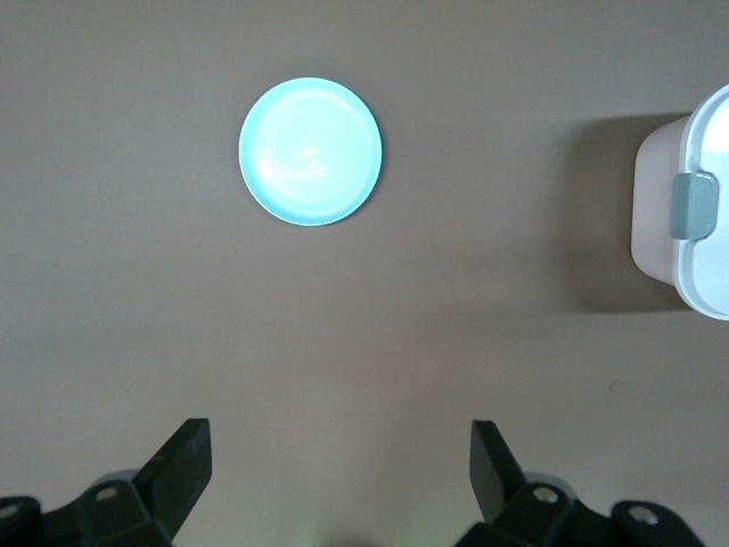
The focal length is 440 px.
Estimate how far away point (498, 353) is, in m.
0.62
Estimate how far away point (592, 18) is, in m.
0.54
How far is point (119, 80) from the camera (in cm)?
57.6
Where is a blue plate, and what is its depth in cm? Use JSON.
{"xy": [310, 150], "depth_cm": 57.5}
